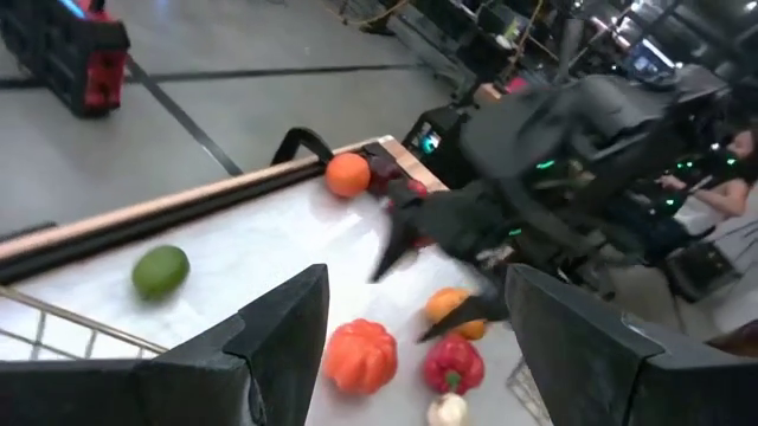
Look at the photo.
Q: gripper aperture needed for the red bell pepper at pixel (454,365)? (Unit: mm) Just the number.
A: 72
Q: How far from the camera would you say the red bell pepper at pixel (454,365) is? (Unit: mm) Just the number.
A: 468
